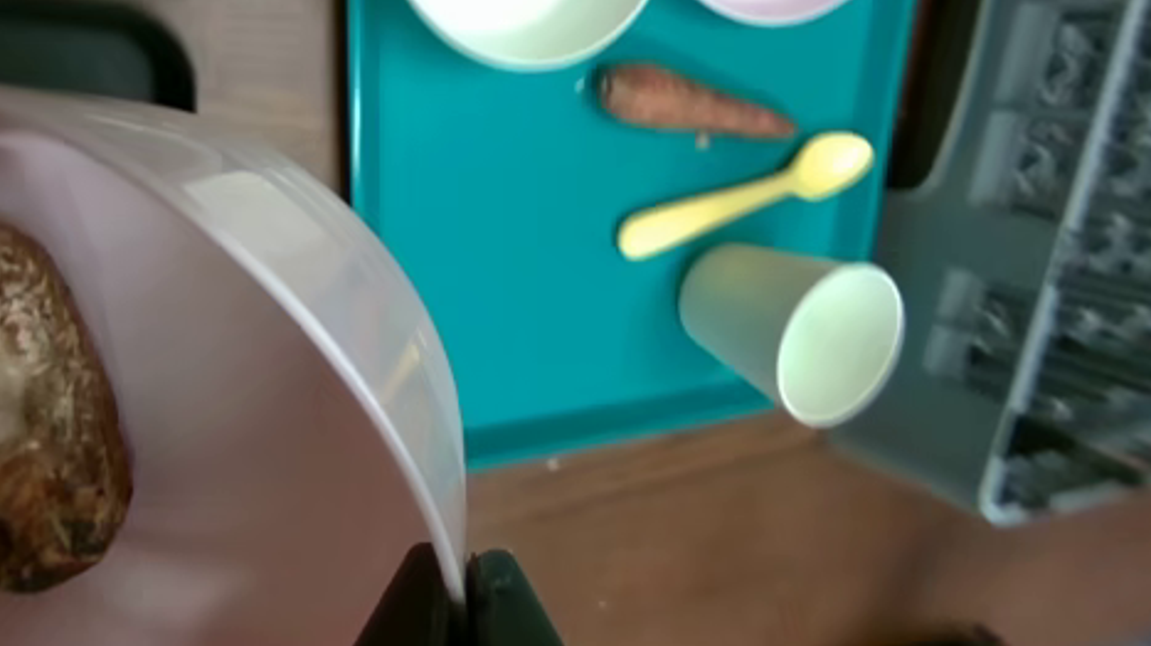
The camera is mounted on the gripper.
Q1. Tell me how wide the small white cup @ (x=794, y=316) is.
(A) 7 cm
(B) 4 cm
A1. A

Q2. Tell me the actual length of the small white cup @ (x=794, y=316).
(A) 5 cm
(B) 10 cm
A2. B

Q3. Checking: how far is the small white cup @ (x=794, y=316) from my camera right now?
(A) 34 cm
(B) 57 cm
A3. A

